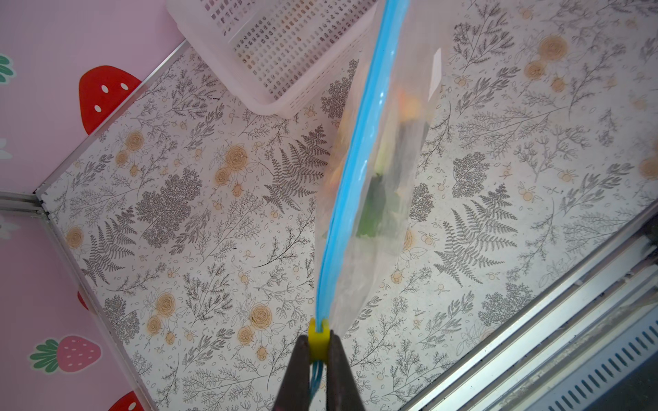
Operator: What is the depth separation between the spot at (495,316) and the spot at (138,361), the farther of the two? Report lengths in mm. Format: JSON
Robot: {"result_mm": 80}
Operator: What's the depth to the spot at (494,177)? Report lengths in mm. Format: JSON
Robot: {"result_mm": 353}
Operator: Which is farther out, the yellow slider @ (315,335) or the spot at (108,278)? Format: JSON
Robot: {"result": "spot at (108,278)"}
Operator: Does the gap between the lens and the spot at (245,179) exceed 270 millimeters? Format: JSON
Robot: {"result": true}
